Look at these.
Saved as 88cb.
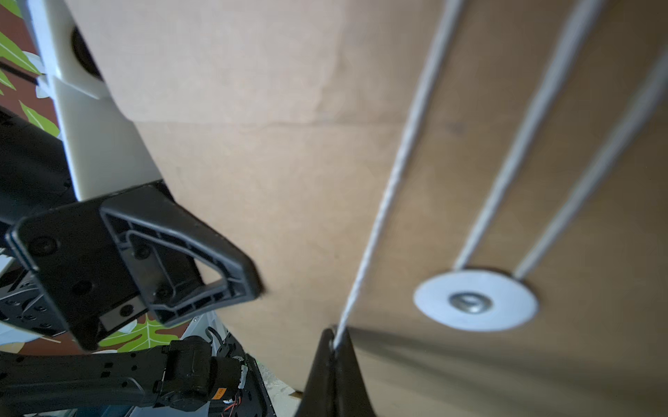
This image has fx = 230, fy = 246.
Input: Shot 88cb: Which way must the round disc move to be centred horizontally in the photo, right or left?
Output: left
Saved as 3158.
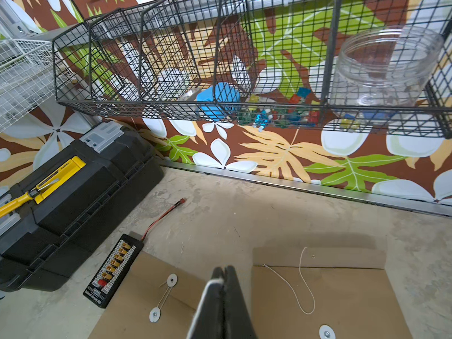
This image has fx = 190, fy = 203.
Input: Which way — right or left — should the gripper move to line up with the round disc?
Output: left
